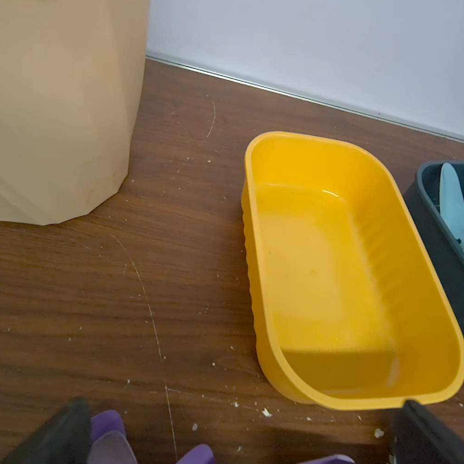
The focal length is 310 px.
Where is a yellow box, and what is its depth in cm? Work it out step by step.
Position in the image: (359, 336)
Endpoints: (338, 141), (367, 409)
Size in pixels = √((367 − 338)² + (409 − 141)²) = 270 px
Real size ≈ 24.6 cm
Depth = focal length × real size ÷ size in pixels = 310 × 24.6 ÷ 270 = 28.2 cm
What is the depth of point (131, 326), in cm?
24.9
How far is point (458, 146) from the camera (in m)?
0.55
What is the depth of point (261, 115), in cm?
44.5
